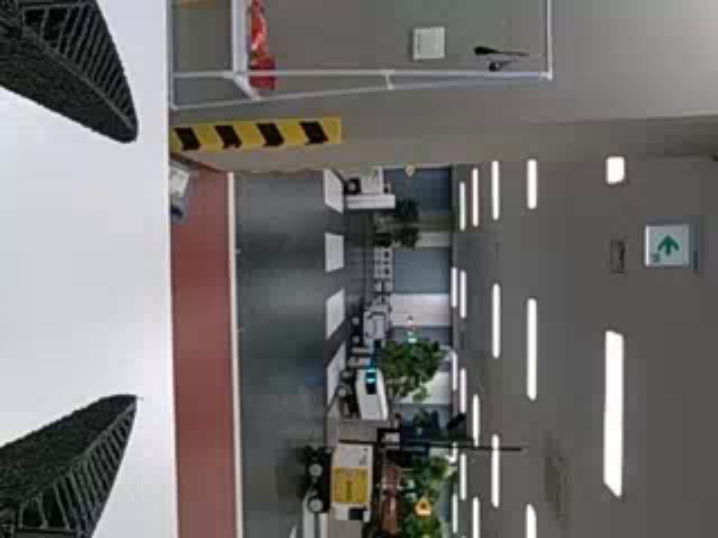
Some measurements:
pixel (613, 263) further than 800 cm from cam nope
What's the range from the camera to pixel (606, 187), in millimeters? 4018 mm
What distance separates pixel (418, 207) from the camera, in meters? 11.389 m
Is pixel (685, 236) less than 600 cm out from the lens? yep
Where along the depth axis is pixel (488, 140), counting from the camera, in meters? 2.179 m
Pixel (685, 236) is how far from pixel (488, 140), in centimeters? 142.8 cm
